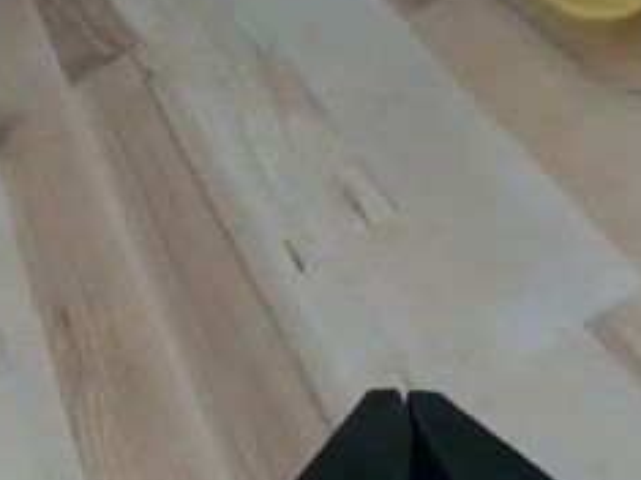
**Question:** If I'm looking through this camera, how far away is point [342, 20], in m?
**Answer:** 0.360 meters.

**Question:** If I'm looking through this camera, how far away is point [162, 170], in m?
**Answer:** 0.350 meters.

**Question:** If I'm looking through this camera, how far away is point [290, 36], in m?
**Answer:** 0.366 meters.

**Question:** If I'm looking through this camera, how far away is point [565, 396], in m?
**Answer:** 0.238 meters.

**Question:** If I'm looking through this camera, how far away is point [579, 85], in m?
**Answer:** 0.297 meters.

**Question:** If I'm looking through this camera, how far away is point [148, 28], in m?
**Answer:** 0.407 meters.

